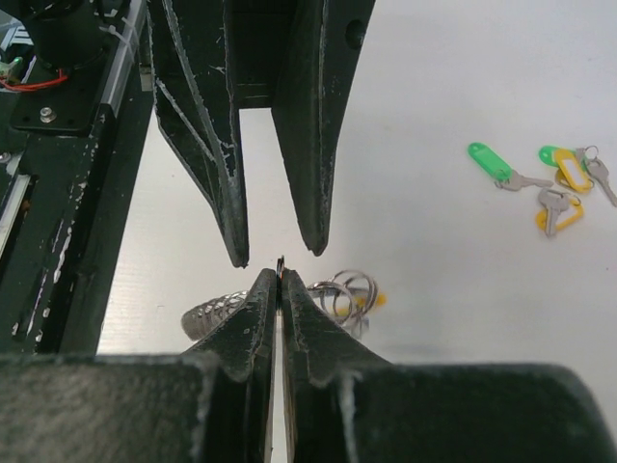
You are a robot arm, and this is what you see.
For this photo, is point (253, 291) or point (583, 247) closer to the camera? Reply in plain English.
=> Point (253, 291) is closer.
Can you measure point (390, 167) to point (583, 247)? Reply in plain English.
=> 180 mm
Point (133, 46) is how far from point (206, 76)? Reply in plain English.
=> 376 mm
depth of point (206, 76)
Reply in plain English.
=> It's roughly 128 mm from the lens.
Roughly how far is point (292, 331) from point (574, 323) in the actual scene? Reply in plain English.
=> Approximately 328 mm.
